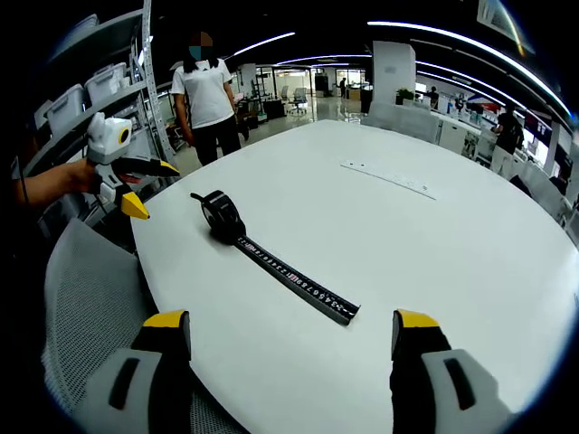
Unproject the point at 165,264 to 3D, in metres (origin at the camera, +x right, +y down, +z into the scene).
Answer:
(-0.255, 0.083, 0.313)

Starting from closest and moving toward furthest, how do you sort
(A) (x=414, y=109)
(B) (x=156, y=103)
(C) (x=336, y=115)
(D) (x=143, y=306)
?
1. (D) (x=143, y=306)
2. (B) (x=156, y=103)
3. (A) (x=414, y=109)
4. (C) (x=336, y=115)

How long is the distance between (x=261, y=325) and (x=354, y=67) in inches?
273.60

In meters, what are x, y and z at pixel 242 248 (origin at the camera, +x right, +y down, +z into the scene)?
(-0.090, 0.044, 0.324)

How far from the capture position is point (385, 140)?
2.463 feet

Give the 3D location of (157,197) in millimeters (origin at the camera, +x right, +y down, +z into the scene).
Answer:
(-459, -86, 528)

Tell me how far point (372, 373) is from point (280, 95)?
6598 millimetres

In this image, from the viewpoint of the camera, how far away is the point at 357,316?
0.731ft

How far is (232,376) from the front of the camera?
6.69 inches

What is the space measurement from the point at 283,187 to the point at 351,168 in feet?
0.715

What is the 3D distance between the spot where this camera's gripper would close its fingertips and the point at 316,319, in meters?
0.124

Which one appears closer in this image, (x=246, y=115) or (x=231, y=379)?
(x=231, y=379)

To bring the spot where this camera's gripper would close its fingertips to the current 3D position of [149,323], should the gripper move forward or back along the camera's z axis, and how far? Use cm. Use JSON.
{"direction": "back", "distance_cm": 5.2}

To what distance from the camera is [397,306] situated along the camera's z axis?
0.730 feet

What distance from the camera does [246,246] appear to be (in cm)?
32.4

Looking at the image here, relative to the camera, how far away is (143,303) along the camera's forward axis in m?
0.256

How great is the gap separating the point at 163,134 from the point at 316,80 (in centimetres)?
620.4

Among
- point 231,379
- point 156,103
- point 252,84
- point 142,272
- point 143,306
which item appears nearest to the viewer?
point 231,379

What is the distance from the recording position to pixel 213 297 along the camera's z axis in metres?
0.260

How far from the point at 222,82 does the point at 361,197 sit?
134.9cm

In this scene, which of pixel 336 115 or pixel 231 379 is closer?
pixel 231 379

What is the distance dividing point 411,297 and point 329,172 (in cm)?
39.5

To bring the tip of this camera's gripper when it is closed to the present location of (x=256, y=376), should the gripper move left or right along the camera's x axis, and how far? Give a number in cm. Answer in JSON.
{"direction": "left", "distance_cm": 4.8}

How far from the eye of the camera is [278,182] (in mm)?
500

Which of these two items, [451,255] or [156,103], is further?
[156,103]

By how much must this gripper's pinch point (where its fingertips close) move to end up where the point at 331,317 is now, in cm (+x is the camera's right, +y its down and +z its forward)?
(4.6, 6.2, 10.0)

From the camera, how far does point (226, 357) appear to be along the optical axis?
0.189 meters
